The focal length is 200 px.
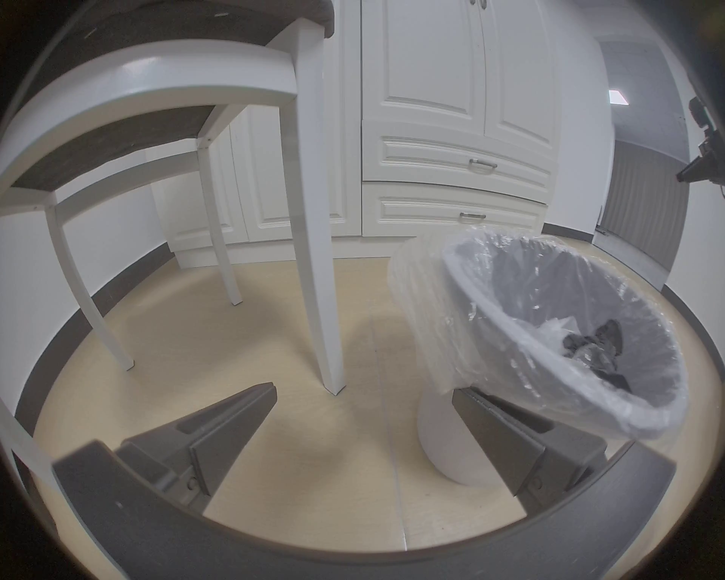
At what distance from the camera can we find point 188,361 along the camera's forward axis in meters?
0.304

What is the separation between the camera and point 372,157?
1.665 ft

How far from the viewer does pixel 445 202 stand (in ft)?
1.954

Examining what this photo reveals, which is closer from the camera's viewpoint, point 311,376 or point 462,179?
point 311,376

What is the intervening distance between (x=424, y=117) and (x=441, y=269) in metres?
0.615

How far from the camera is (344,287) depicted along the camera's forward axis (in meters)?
0.546

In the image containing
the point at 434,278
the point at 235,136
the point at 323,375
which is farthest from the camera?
the point at 235,136

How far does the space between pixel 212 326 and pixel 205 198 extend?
0.953ft

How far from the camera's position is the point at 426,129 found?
458mm

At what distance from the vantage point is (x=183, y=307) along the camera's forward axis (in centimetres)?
45.1

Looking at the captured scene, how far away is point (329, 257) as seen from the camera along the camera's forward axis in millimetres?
170

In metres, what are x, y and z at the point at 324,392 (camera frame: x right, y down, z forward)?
(-0.058, 0.158, 0.282)

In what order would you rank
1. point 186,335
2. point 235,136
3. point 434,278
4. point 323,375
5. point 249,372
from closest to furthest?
point 434,278 → point 323,375 → point 249,372 → point 186,335 → point 235,136

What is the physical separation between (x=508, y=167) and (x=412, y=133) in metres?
0.371

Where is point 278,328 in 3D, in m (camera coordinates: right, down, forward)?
(-0.182, 0.080, 0.403)

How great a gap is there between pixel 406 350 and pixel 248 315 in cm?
37.5

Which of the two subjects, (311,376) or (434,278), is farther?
(311,376)

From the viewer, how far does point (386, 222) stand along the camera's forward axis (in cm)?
63.4

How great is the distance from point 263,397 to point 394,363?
0.926 ft

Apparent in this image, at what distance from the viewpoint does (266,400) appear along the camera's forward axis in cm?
8.4

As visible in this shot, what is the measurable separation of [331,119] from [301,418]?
700 mm

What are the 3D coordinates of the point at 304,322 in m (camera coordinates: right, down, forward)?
(-0.128, 0.068, 0.420)

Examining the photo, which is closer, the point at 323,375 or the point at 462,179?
the point at 323,375
